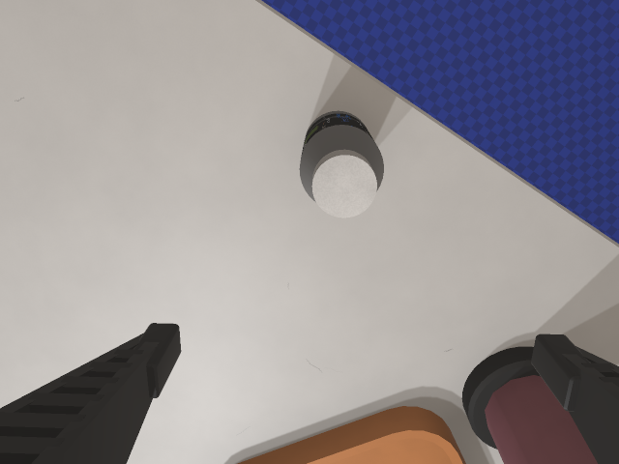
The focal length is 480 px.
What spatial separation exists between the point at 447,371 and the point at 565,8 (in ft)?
3.102

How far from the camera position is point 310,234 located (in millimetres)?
349

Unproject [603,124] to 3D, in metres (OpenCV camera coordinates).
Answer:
(0.660, -0.242, 1.085)

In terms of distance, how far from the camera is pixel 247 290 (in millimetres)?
366

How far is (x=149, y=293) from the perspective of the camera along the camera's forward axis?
0.369 meters

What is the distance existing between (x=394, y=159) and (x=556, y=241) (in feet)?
0.439

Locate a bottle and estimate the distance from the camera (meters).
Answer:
(340, 164), 0.219 meters

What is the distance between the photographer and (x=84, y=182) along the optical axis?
1.113 feet

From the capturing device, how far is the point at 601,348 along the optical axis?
377mm

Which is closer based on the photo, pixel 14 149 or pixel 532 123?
pixel 14 149

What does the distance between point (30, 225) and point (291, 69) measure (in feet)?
0.723

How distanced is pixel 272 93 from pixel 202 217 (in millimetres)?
101

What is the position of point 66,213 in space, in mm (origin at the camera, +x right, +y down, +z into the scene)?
(-175, -14, 348)

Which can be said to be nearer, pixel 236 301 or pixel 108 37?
pixel 108 37

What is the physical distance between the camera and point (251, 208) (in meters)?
0.343

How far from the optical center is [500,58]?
1.042m

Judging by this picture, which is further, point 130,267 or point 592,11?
point 592,11

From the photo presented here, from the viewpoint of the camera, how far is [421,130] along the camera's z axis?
0.322 metres
